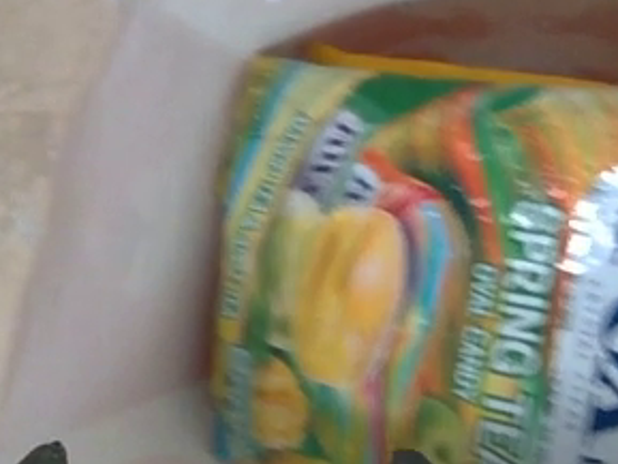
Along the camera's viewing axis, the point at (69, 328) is 199 millimetres out.
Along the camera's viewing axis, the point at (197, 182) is 248 millimetres out.
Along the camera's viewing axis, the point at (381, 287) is 234 millimetres out.
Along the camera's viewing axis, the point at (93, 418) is 231 millimetres out.
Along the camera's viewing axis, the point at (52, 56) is 466 millimetres out.
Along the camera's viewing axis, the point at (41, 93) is 468 millimetres out.
